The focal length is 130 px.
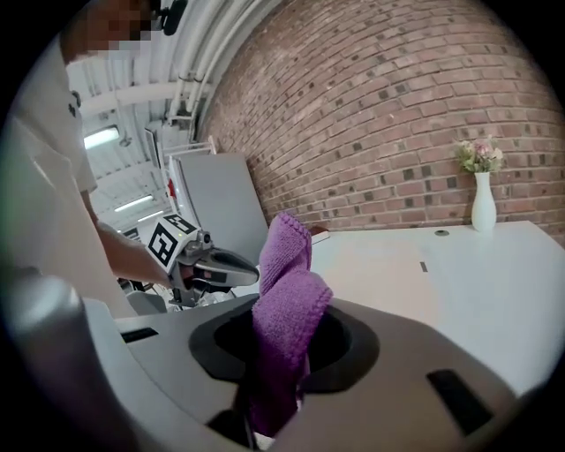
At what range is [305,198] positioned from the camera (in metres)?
0.85

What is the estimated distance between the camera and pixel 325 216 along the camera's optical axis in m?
0.80

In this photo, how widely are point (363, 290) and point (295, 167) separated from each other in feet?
2.55

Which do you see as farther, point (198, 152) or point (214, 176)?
point (198, 152)

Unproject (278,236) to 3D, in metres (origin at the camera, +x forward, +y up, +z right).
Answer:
(0.082, -0.006, -0.003)

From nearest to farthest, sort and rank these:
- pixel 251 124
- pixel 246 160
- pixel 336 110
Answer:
pixel 336 110, pixel 251 124, pixel 246 160

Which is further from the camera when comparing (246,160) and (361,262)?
(246,160)

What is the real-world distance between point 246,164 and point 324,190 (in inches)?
28.33

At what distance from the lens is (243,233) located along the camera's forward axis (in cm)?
100.8

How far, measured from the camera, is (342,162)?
0.61 meters

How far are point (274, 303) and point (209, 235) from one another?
226mm

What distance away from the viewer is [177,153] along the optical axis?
114.1 centimetres

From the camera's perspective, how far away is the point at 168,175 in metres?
1.07

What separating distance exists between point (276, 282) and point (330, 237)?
2.260 ft

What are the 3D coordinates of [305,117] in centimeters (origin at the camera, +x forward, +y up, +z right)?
(64.0, 63.3, 12.7)

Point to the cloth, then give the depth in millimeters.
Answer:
(287, 304), 66 millimeters

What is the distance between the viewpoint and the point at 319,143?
652mm

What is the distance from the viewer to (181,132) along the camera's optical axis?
5.273ft
